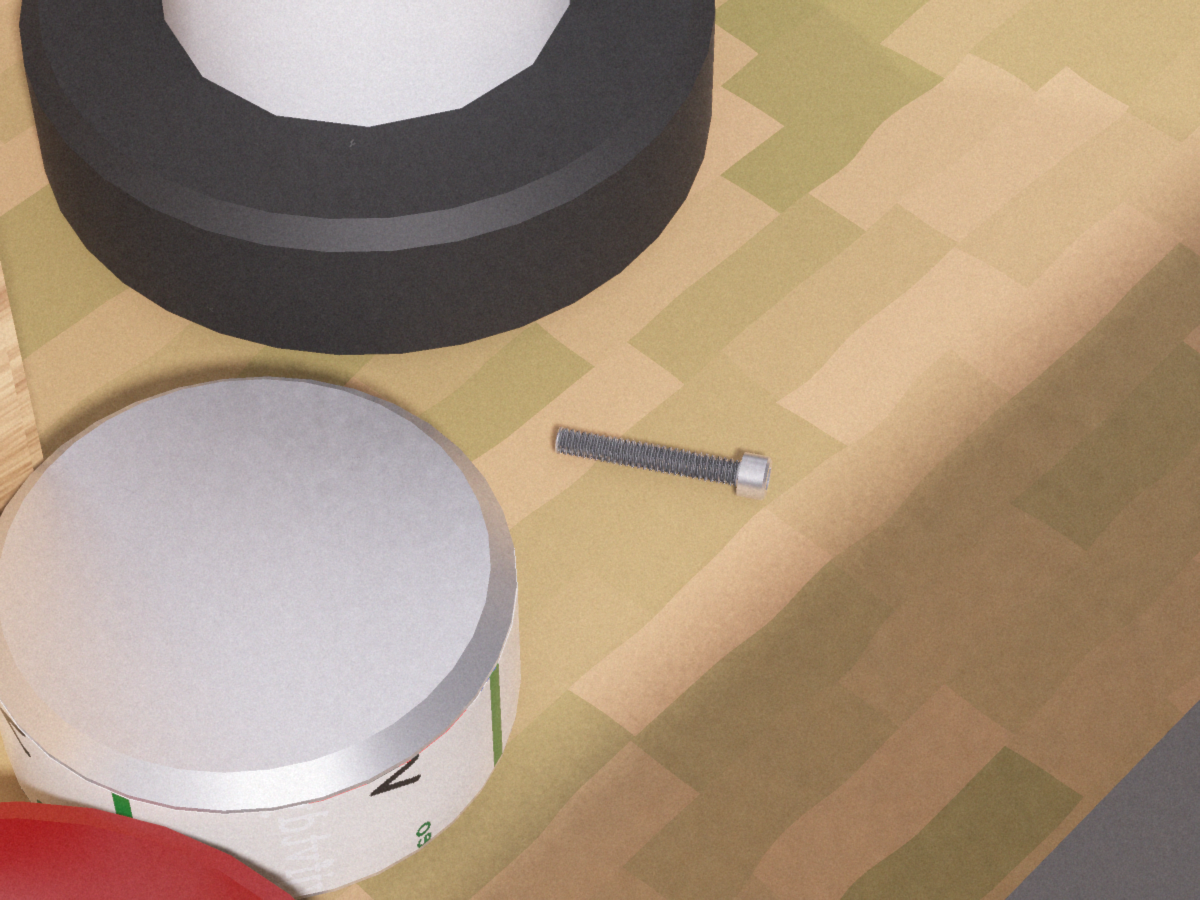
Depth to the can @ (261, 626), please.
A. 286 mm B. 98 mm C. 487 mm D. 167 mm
C.
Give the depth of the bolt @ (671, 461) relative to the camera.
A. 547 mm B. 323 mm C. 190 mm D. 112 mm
A.
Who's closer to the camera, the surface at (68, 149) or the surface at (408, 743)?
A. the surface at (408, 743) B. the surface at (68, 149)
A.
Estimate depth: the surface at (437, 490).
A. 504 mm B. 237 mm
A.
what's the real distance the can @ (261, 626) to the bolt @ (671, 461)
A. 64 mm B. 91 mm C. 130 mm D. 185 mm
B.
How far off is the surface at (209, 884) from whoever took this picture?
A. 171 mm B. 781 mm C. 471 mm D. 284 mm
C.
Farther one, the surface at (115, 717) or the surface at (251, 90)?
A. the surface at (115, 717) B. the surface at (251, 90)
B.
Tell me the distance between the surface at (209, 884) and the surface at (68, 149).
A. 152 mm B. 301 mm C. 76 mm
A.
